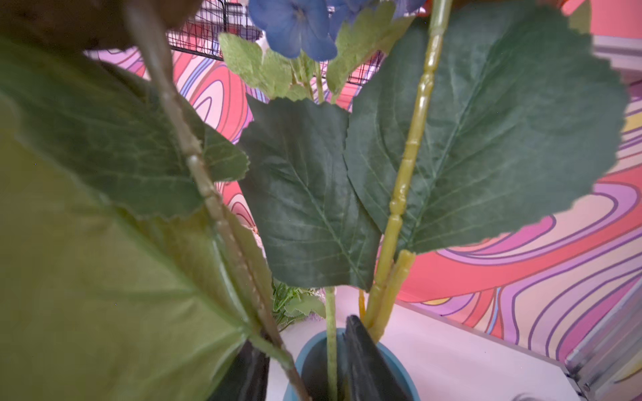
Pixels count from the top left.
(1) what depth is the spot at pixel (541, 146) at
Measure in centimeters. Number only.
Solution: 7.1
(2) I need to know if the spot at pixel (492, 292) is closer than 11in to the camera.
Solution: No
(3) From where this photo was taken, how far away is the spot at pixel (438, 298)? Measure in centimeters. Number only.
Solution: 47.7
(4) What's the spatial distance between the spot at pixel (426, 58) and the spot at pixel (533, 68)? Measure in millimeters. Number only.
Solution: 33
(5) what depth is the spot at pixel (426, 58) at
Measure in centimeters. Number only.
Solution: 8.7
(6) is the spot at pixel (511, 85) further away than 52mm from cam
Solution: Yes
